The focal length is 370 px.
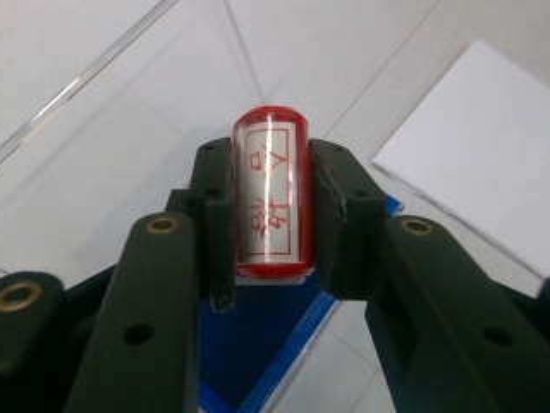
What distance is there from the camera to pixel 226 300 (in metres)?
0.090

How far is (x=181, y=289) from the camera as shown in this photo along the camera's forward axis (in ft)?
0.200

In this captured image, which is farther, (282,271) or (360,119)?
(360,119)

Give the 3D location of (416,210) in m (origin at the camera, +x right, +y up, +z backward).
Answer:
(0.076, -0.002, -0.208)

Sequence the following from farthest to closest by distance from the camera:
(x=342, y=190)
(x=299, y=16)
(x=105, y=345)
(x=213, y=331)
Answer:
(x=299, y=16) → (x=213, y=331) → (x=342, y=190) → (x=105, y=345)

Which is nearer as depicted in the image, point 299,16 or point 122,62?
point 122,62

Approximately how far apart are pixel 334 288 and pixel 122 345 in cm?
5.5

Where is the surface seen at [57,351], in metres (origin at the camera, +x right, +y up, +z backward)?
(-0.036, -0.024, -0.058)

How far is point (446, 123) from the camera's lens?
0.736 ft

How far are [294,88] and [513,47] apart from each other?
0.469ft

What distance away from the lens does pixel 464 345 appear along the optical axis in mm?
54

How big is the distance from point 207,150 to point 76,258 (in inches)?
4.92

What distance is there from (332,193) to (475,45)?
214 mm

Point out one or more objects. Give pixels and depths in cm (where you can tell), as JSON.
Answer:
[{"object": "red-rimmed stamp", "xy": [272, 197], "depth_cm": 10.1}, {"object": "clear lid", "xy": [86, 147]}]

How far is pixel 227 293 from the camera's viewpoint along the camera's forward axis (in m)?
0.089

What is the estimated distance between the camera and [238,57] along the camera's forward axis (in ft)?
0.774

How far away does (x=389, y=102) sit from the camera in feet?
0.756

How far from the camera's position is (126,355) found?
4.8 cm
